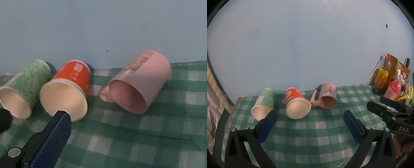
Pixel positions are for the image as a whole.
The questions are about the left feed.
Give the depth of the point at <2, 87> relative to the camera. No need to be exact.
Maybe 35 centimeters.
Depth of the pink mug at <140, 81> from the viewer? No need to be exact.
It's 28 centimeters away.
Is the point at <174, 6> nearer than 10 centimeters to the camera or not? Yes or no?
no
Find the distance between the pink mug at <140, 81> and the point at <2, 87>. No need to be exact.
I get 27 centimeters.
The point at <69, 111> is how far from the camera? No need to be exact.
Maybe 36 centimeters.
